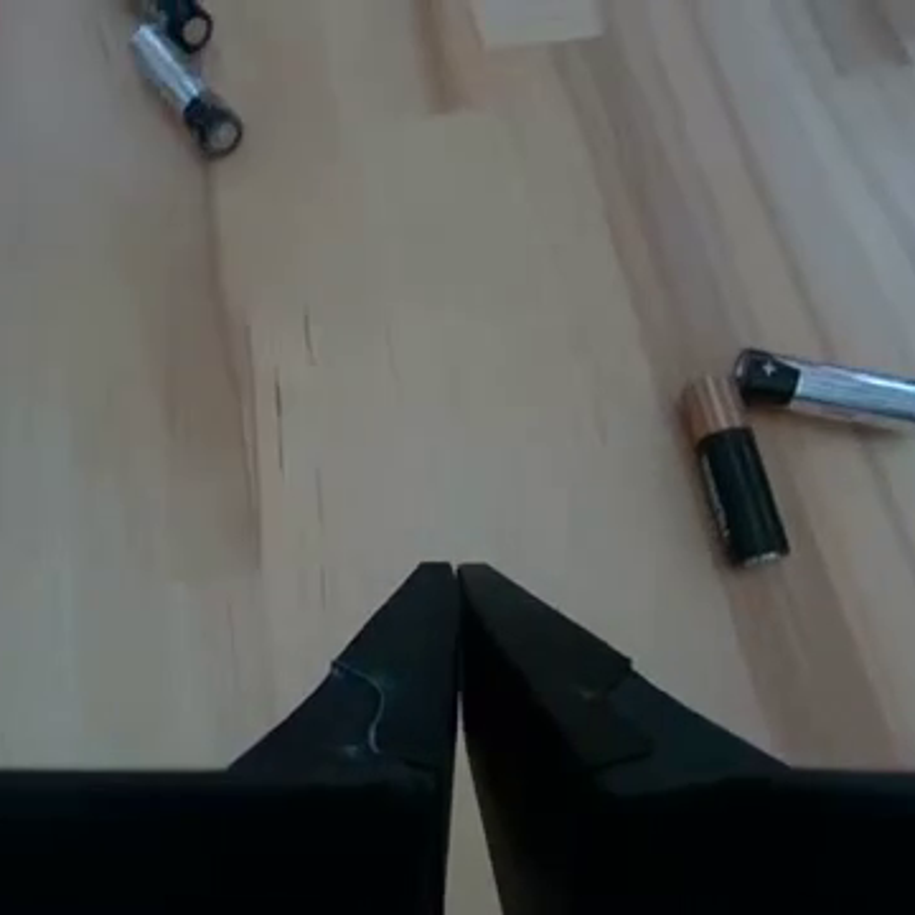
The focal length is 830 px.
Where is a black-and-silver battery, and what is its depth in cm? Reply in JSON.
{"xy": [834, 392], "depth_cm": 20.7}
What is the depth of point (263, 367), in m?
0.22
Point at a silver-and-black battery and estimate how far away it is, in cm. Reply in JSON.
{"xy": [202, 110], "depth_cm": 25.0}
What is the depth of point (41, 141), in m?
0.25
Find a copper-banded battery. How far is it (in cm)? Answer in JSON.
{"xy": [710, 402], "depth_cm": 20.8}
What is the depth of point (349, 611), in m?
0.20
